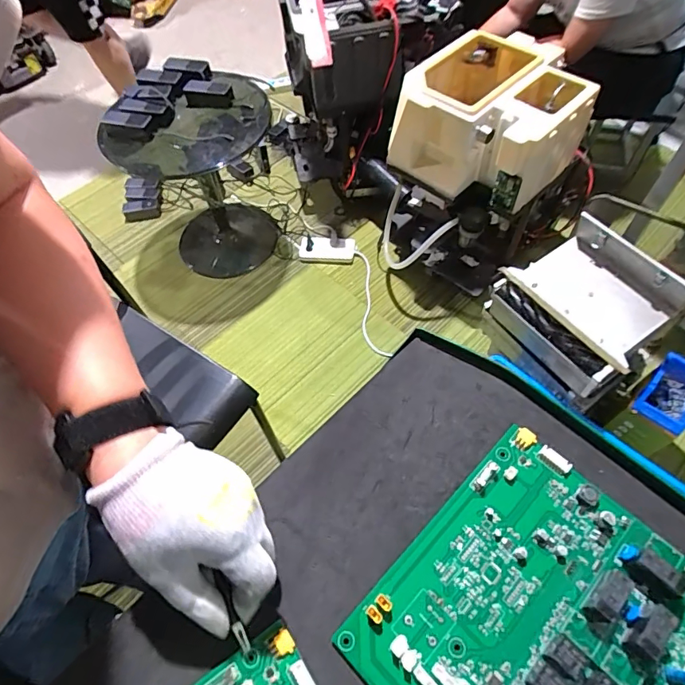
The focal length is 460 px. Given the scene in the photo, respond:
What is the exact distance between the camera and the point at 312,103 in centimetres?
141.4

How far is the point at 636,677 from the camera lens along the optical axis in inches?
10.92

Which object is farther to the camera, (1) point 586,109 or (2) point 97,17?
(2) point 97,17

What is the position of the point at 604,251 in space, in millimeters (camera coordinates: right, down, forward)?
(558, -194, 987)

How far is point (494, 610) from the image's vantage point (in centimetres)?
30.4

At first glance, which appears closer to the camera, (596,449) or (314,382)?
(596,449)

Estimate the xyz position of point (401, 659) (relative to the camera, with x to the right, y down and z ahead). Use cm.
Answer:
(3.7, 19.8, 29.1)

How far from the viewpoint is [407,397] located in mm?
385

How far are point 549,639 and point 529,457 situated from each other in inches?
4.60

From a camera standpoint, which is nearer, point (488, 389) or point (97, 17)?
point (488, 389)

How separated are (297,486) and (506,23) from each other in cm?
161.3

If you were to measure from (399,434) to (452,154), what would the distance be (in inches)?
37.18

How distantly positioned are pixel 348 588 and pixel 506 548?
0.113 meters

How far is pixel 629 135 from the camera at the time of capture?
1.733 metres

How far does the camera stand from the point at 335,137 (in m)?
1.497

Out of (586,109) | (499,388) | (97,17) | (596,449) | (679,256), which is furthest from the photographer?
(97,17)

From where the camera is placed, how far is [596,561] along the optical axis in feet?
1.034

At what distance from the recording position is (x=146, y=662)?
0.303 m

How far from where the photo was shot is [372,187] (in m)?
1.569

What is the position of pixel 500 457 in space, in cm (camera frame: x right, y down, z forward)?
(12.0, 8.8, 35.3)

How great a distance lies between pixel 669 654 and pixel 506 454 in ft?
0.490

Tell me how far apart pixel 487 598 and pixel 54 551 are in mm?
306

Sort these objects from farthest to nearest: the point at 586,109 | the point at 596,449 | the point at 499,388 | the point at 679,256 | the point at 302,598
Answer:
the point at 679,256, the point at 586,109, the point at 499,388, the point at 596,449, the point at 302,598
